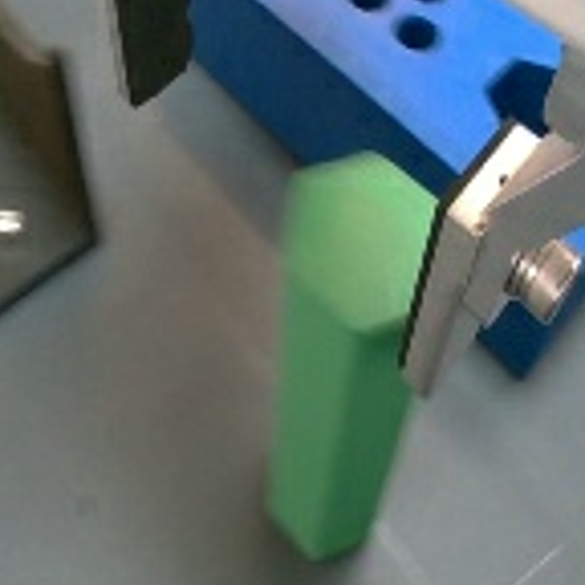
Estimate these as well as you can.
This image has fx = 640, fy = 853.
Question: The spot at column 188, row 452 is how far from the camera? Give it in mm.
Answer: Around 226mm.

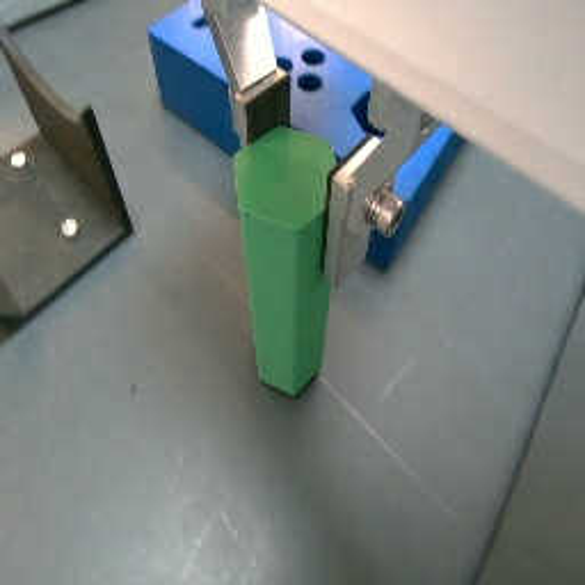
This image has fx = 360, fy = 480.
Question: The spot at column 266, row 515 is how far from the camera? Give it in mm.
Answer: Around 173mm.

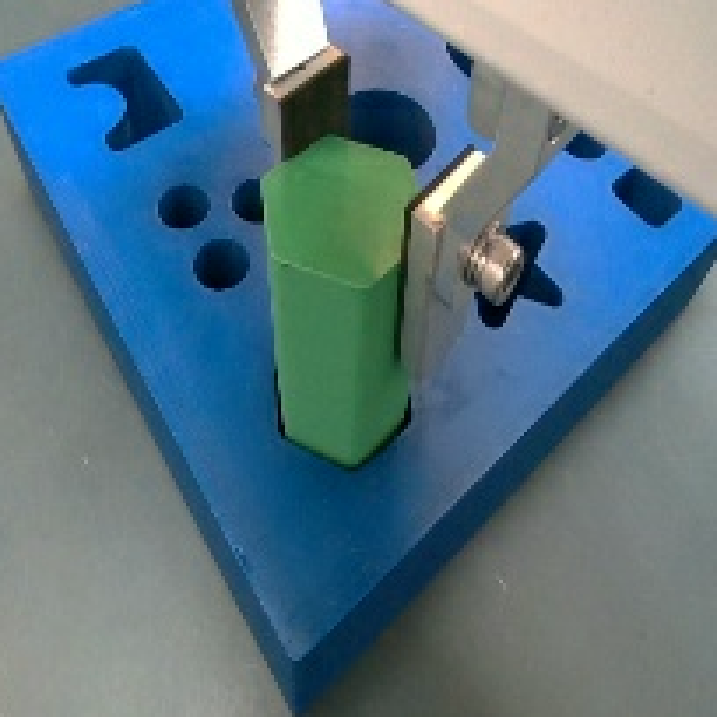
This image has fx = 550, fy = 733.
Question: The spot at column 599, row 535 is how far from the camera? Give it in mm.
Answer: Around 204mm.

